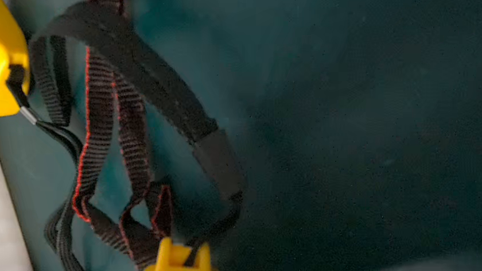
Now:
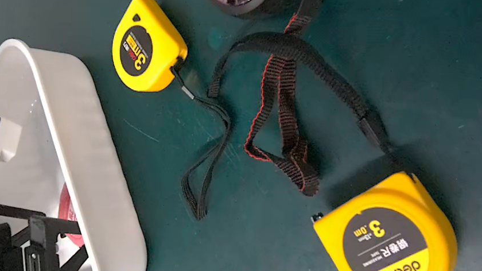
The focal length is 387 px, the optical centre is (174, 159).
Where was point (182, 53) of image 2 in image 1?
[18, 59]
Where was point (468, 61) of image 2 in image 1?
[381, 12]
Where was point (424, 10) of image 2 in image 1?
out of view
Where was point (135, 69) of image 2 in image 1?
out of view
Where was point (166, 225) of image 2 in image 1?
out of view
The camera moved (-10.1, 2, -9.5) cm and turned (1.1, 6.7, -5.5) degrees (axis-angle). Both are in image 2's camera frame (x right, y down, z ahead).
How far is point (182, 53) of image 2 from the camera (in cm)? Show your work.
Same point in image 1: (18, 59)
Lens distortion: small, but non-square pixels can throw off triangulation
Estimated depth ≈ 28.0 cm
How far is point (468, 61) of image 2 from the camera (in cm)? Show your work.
Same point in image 1: (381, 12)
Lens distortion: small, but non-square pixels can throw off triangulation
Estimated depth ≈ 18.0 cm
